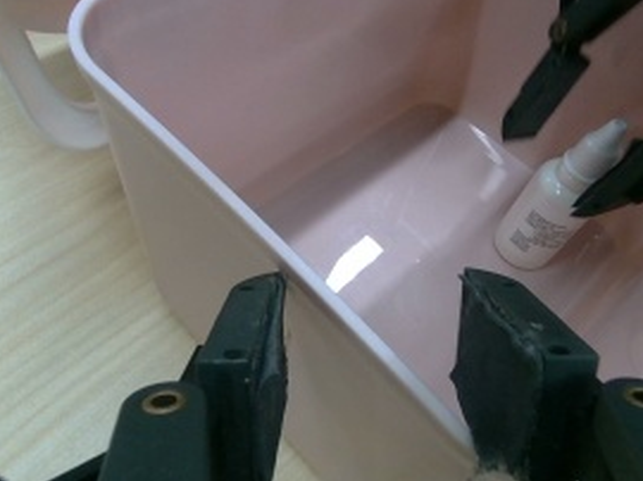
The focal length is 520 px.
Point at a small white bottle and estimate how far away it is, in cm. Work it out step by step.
Pixel: (539, 225)
Edges: (513, 262), (616, 119)
Size in the image = √((616 - 513)² + (262 - 119)²) = 176 px
Physical size ≈ 8.2 cm
Depth = focal length · physical size / size in the image = 520 · 8.2 / 176 = 24.2 cm
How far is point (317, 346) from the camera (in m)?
0.108
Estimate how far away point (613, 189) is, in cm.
20.1
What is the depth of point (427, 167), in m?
0.291
